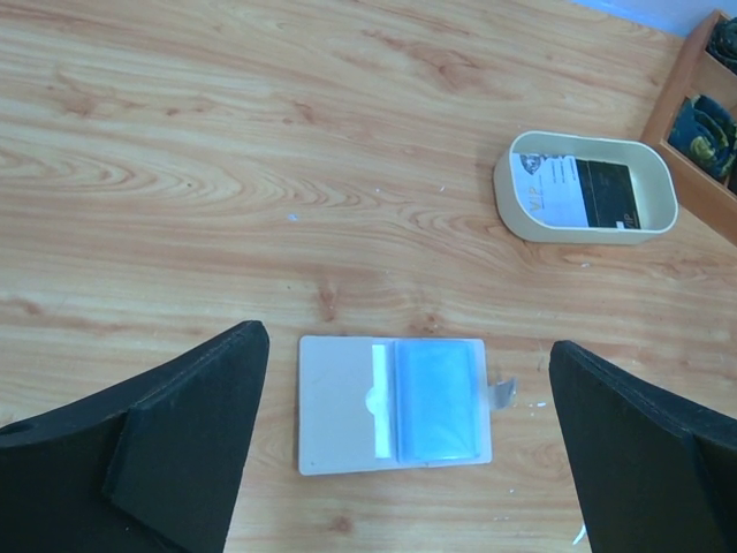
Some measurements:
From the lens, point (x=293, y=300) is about 41.3 cm away.
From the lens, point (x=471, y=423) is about 40.5 cm away.
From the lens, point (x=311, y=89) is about 47.7 cm away.
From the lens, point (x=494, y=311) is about 45.0 cm away.
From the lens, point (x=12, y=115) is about 40.8 cm away.
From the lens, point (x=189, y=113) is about 44.2 cm away.
